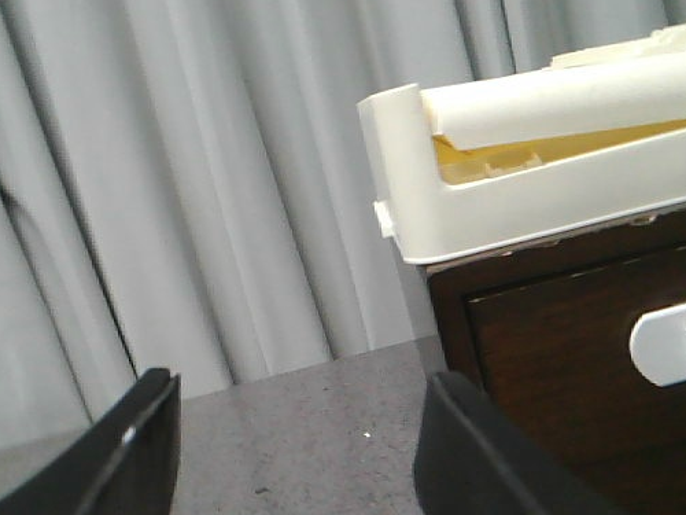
Query: Moving the white handle away from the photo's centre by pulling: which side is the puller on, left or right?
Result: right
Query: If this photo were printed on thin paper and viewed from the printed side, on which side would the white handle be: left or right?
Result: right
